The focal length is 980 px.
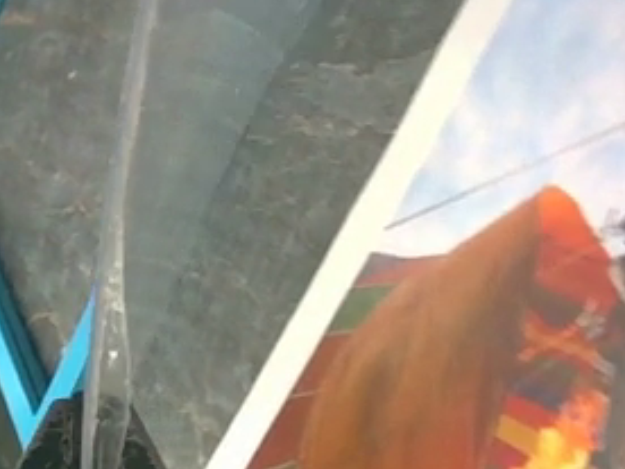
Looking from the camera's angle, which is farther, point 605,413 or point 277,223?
point 277,223

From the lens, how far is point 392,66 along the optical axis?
1.172ft

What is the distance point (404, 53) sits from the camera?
35.5 cm

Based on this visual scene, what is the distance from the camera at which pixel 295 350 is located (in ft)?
1.19

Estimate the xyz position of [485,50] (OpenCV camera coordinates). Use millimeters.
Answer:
(50, -55, 321)

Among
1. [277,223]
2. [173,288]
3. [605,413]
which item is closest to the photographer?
[605,413]

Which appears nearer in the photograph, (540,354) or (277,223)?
(540,354)

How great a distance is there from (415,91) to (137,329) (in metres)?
0.19

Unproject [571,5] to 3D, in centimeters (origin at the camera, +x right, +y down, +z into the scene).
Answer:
(7.0, -6.3, 30.1)

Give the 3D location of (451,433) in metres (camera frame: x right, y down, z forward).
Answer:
(0.040, 0.060, 0.305)

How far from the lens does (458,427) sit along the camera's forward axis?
0.30 m

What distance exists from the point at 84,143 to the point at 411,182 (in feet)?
0.83

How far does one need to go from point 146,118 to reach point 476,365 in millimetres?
233

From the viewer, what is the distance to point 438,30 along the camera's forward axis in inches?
13.52

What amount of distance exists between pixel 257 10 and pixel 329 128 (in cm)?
7.7

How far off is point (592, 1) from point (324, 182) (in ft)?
0.38

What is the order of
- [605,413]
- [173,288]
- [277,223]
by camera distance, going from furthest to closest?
[173,288], [277,223], [605,413]

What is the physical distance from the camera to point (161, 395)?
43.5 cm

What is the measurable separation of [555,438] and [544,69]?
10.5 centimetres

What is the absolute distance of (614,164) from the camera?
0.922 feet

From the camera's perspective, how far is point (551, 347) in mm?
285

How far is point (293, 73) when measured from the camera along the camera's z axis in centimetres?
40.0
